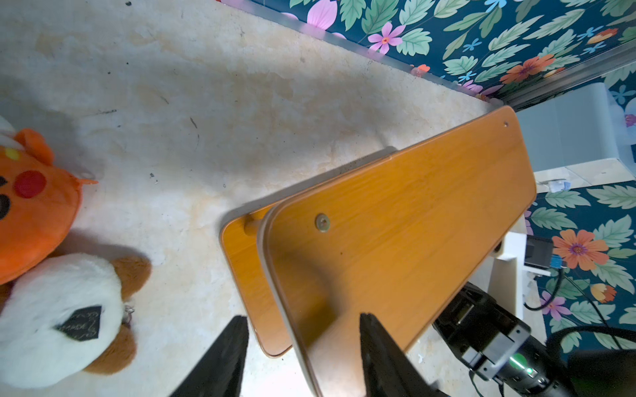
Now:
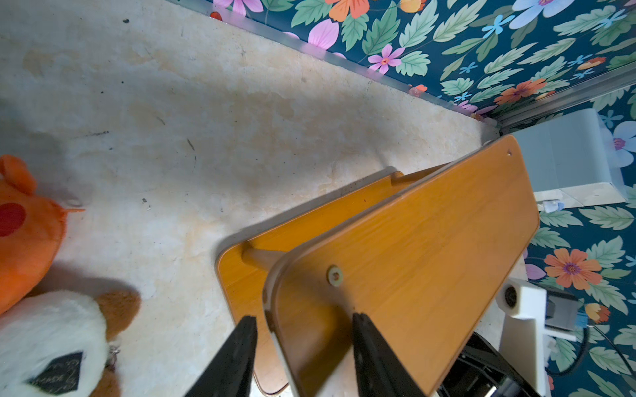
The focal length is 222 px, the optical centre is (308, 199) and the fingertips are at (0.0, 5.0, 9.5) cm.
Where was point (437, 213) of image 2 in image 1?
[427, 175]
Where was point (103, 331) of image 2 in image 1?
[118, 290]
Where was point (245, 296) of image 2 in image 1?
[248, 265]
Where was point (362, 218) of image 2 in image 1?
[349, 174]
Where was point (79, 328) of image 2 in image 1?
[97, 285]
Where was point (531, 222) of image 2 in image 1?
[527, 192]
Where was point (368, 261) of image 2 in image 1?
[355, 213]
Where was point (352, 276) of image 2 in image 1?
[340, 225]
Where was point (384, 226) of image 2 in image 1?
[371, 183]
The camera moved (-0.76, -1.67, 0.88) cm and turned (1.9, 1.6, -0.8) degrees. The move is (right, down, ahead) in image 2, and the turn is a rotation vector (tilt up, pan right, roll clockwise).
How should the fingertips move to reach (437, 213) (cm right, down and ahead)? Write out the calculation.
In image 1: (427, 175)
Lens distortion: small, but non-square pixels can throw off triangulation
Depth by eye ≈ 13.9 cm
Right of the camera = (x - centre x) * depth / focal length = (437 - 308) * 13.9 / 222 = 8.1 cm
Down from the camera = (y - centre y) * depth / focal length = (213 - 199) * 13.9 / 222 = 0.9 cm
From the fingertips = (right, down, depth) - fingertips = (8.1, 0.9, 13.9) - (0.0, 5.0, 9.5) = (8.1, -4.1, 4.4) cm
Would the fingertips close on that exact spot? no
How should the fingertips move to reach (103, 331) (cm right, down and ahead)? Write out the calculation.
In image 1: (118, 290)
Lens distortion: small
Without the rotation = (118, 290) rotated by (-1.9, -1.6, 0.8) degrees = (103, 298)
Shift in y = 298 - 331 = -33 px
Pixels from centre = 298 - 199 = 99 px
Depth = (focal length * move down - pixels from centre * move ahead) / shift = (222 * (-1.67) - 99 * 0.88) / (-33) = (-370.74 - 87.12) / (-33) = -457.86 / (-33) = 13.9 cm
Right of the camera ≈ -12.8 cm
Down from the camera ≈ 7.7 cm
From the fingertips = (right, down, depth) - fingertips = (-12.8, 7.7, 13.9) - (0.0, 5.0, 9.5) = (-12.8, 2.7, 4.4) cm
Would the fingertips close on that exact spot? no
